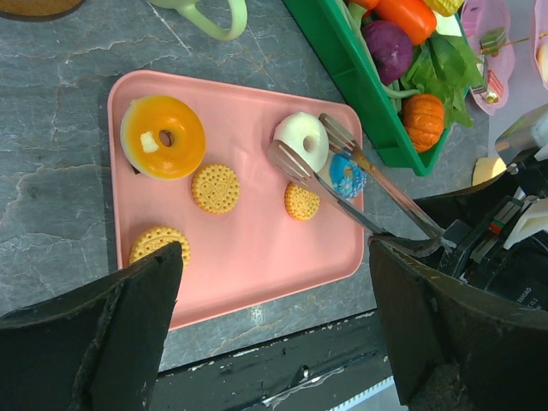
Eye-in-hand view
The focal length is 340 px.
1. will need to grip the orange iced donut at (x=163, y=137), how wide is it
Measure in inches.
2.6in, roughly.
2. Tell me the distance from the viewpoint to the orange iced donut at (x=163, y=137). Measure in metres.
I'd say 0.266m.
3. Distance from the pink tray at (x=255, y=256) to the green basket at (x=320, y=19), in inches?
Around 10.3in.
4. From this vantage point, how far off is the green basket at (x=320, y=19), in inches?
It's about 14.0in away.
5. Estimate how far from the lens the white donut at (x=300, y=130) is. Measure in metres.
0.348m, roughly.
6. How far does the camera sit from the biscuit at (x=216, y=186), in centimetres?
The camera is 31.2cm from the biscuit at (x=216, y=186).
